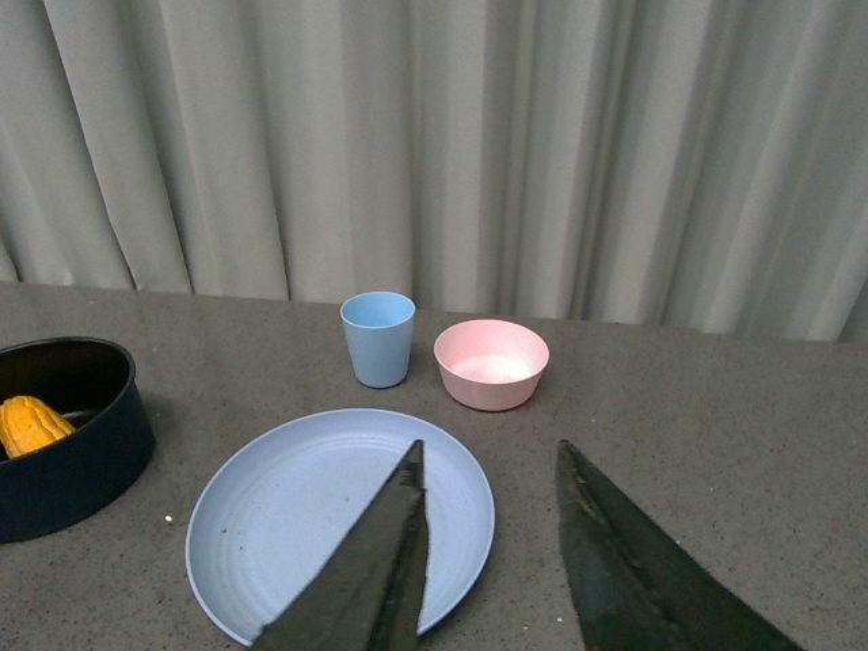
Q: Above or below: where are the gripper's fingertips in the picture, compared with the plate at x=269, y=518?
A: The gripper's fingertips appear above the plate at x=269, y=518 in the picture.
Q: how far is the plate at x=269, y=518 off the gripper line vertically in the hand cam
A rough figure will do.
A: That's 263 mm down, gripper frame.
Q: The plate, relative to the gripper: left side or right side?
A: For the plate, it's left.
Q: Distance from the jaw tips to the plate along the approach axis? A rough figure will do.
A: Still 211 mm.
